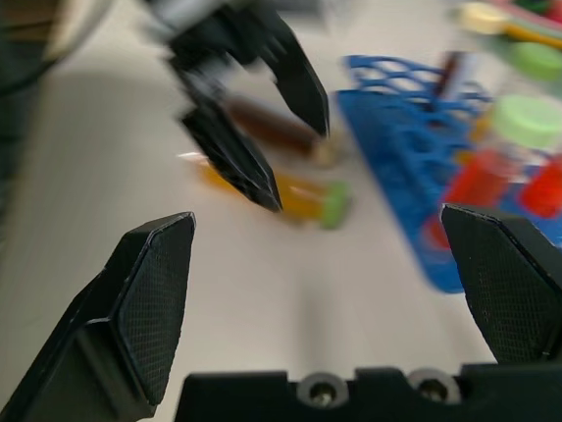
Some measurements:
- Please report the distance between the lens and pixel 318,299.
Options: 23 centimeters | 14 centimeters
- 23 centimeters
- How far is it from pixel 318,299 over to pixel 488,173?
Options: 7 centimeters | 19 centimeters | 12 centimeters
- 12 centimeters
- Which is nearest the camera out of pixel 280,62 and pixel 172,39?
Options: pixel 172,39 | pixel 280,62
- pixel 172,39
- How far is pixel 280,62 to pixel 112,375?
Options: 21 centimeters | 11 centimeters
- 21 centimeters
- Pixel 444,125 is how far from the camera?
Options: 54 centimeters | 32 centimeters
- 32 centimeters
